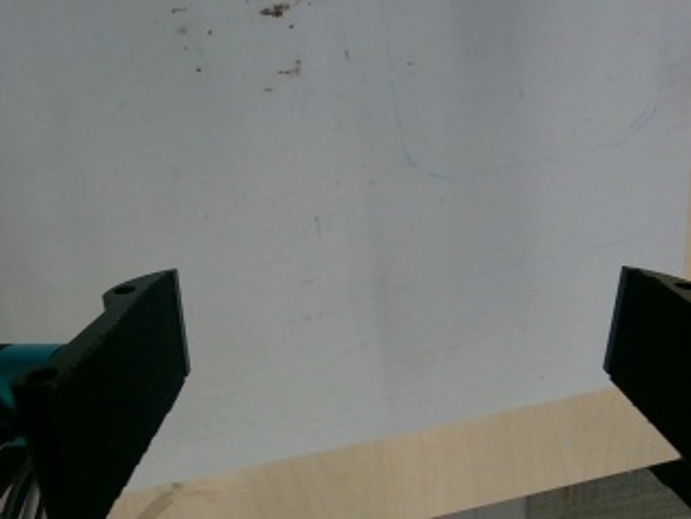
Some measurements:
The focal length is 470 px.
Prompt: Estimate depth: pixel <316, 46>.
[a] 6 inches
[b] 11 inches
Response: [b]

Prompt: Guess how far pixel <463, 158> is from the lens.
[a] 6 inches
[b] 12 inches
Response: [b]

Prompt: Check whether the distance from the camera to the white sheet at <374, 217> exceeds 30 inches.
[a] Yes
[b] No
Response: [b]

